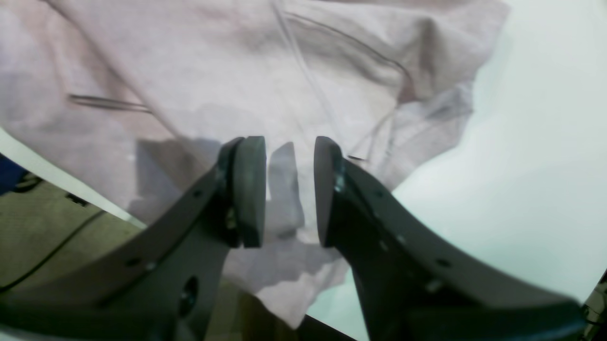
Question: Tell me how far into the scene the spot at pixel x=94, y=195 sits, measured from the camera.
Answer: about 15.3 centimetres

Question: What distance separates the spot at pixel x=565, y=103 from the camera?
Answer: about 20.5 centimetres

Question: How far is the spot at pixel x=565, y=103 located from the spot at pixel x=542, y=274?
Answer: about 17.5 centimetres

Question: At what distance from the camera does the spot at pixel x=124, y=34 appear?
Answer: about 12.5 centimetres

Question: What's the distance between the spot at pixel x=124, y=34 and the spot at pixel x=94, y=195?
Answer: about 9.4 centimetres

